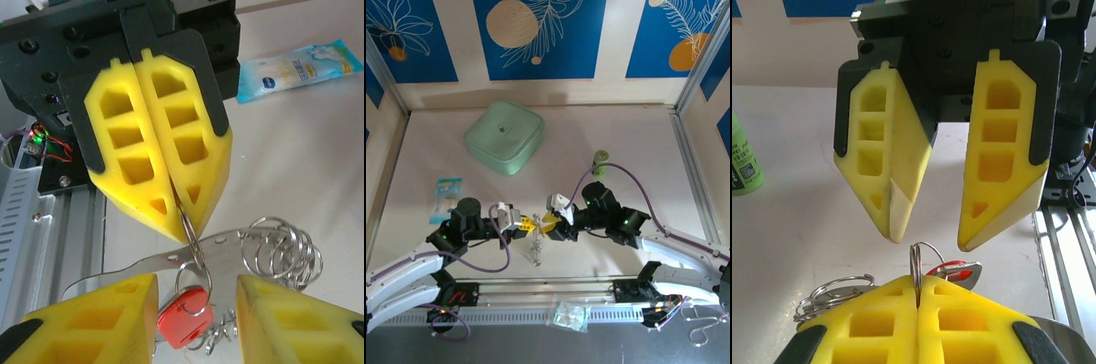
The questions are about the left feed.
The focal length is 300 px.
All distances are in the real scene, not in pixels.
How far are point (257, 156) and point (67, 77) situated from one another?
0.893ft

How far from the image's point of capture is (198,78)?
103mm

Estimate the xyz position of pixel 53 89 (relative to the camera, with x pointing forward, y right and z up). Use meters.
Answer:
(0.127, -0.054, 0.039)

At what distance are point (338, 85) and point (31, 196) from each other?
16.68 inches

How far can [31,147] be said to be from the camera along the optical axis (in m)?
0.373

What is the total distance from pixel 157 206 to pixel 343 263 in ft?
0.736

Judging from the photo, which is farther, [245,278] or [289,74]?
[289,74]

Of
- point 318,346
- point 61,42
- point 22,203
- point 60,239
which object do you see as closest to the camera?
point 318,346

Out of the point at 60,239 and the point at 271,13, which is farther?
the point at 271,13

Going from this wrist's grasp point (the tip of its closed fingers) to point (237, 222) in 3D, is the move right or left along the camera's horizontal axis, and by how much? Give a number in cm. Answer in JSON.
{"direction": "right", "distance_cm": 5.1}

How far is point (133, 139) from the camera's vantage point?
0.348 ft

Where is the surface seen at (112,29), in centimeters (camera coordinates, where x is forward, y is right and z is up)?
(11.2, -2.6, 5.7)

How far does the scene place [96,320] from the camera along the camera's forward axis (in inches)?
2.90

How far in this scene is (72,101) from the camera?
0.336ft

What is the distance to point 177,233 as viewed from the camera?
3.91 inches

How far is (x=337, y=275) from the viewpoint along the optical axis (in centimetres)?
25.0

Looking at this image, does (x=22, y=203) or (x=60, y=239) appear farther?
(x=22, y=203)

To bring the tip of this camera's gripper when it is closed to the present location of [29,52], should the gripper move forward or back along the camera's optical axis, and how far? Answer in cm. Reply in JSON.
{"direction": "forward", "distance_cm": 1.8}

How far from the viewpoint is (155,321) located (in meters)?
0.091

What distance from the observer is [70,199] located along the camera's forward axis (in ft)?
1.157

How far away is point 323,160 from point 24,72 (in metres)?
0.304

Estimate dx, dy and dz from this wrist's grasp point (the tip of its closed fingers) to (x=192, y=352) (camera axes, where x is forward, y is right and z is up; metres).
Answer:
(0.140, 0.003, -0.101)

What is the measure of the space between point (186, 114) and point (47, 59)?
58 mm

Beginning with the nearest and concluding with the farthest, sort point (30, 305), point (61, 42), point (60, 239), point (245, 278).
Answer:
point (245, 278) < point (61, 42) < point (30, 305) < point (60, 239)

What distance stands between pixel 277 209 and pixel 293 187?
1.31 inches

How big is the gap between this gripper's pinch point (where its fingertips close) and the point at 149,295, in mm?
20

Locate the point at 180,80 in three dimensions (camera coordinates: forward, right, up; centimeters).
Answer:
(10.5, 0.0, 3.6)
